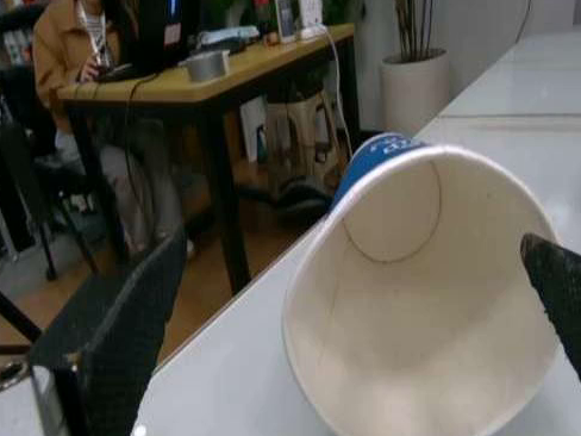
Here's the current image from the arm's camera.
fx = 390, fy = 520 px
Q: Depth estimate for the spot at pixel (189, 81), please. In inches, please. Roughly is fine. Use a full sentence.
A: The spot at pixel (189, 81) has a depth from the camera of 45 inches.
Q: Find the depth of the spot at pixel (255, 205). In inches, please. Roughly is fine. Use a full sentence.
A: The photo places the spot at pixel (255, 205) at a depth of 93 inches.
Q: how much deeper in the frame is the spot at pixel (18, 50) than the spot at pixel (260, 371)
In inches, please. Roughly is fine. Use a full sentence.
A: The spot at pixel (18, 50) sits deeper in the scene than the spot at pixel (260, 371), by 91 inches.
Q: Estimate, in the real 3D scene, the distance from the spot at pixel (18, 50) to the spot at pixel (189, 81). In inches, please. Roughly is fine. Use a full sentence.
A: Taking depth into account, the spot at pixel (18, 50) and the spot at pixel (189, 81) are 79 inches apart.
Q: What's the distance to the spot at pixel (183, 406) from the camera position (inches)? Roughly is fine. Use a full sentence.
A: The spot at pixel (183, 406) has a depth from the camera of 7 inches.
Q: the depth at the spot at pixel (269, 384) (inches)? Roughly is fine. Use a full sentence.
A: The spot at pixel (269, 384) is at a depth of 7 inches.
